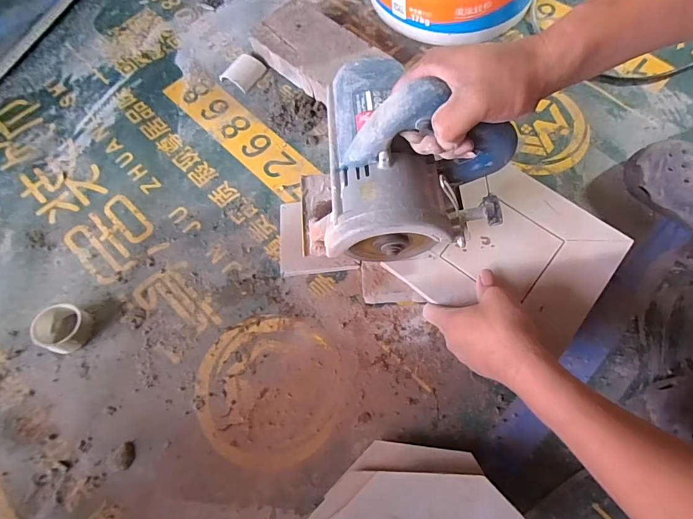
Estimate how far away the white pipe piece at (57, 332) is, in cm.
47.1
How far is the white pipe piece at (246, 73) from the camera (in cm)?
61.6
